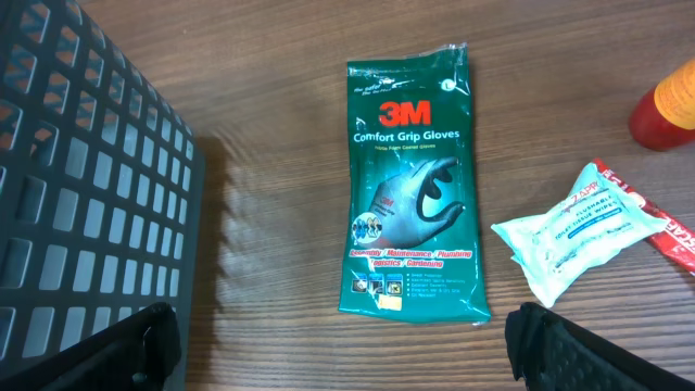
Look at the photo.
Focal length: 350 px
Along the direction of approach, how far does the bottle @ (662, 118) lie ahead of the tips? 9.4 in in the pointing direction.
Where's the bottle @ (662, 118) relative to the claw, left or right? Right for the bottle @ (662, 118).
